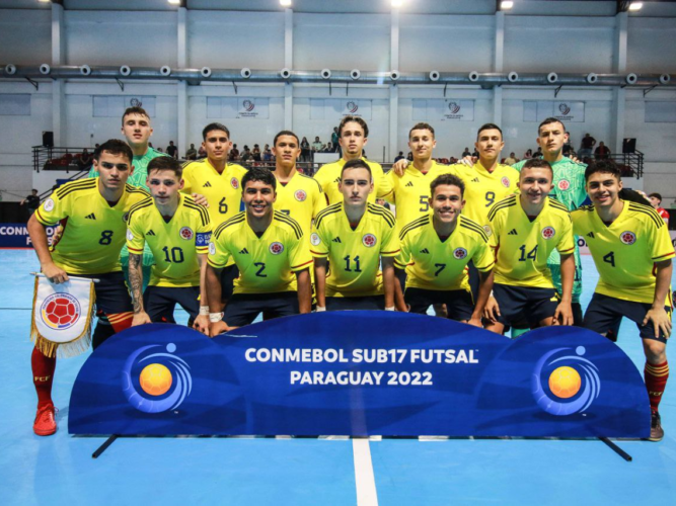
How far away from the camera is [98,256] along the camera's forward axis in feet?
15.4

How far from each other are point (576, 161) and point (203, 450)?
515cm

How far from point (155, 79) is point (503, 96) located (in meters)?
18.1

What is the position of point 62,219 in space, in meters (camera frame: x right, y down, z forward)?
(-2.53, -0.31, 4.53)

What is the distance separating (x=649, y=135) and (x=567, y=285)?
26970 mm

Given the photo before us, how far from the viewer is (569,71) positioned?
25618mm

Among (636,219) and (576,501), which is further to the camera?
(636,219)

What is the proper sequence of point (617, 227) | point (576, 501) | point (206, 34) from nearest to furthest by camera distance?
point (576, 501), point (617, 227), point (206, 34)

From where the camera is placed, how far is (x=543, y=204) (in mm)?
4653

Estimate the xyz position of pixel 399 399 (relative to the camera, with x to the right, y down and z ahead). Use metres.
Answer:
(0.47, 1.11, 3.72)

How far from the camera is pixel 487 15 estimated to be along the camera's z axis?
83.8ft

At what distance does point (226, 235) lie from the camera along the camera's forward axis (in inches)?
178

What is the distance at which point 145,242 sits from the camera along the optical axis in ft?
16.8

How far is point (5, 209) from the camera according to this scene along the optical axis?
23468 millimetres

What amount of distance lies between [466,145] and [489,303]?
76.9ft

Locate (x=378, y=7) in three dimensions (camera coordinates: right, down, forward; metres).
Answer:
(2.10, -12.70, 25.30)

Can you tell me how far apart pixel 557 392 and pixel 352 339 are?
1.62m

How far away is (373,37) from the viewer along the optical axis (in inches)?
1005

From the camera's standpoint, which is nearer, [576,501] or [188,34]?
[576,501]

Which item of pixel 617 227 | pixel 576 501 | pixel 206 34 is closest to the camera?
pixel 576 501

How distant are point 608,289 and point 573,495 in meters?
2.05

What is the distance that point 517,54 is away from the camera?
2564 cm

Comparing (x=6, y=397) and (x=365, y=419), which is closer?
(x=365, y=419)
